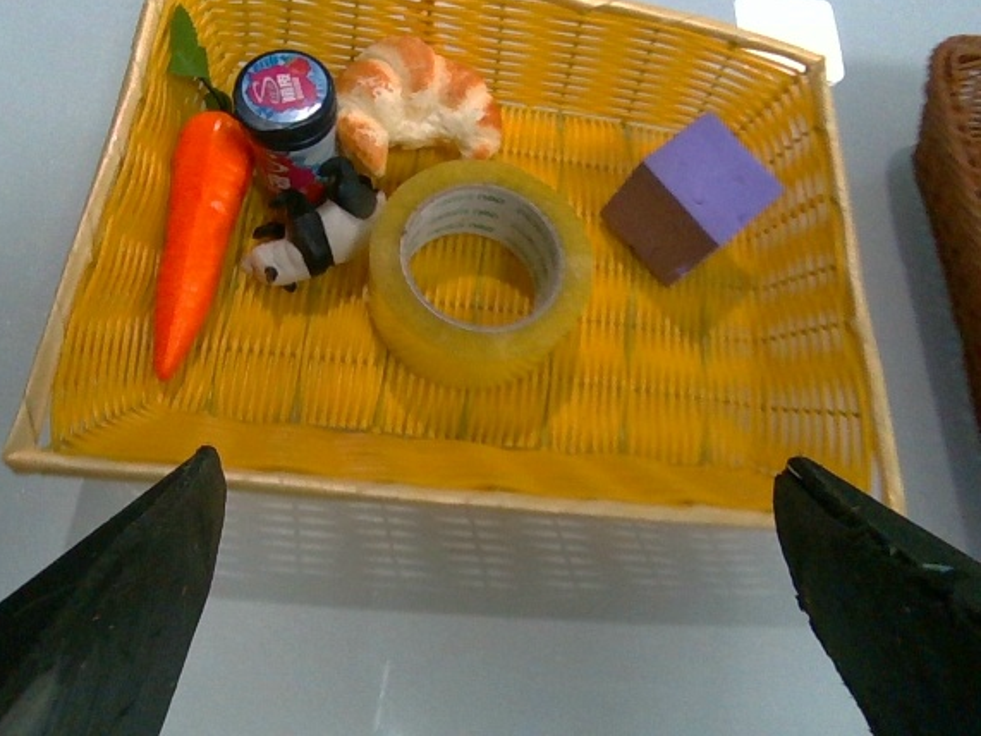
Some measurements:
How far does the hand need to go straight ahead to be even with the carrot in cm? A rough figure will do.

24 centimetres forward.

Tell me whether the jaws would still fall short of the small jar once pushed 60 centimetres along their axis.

no

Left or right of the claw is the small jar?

Left for the small jar.

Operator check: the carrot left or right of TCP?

For the carrot, it's left.

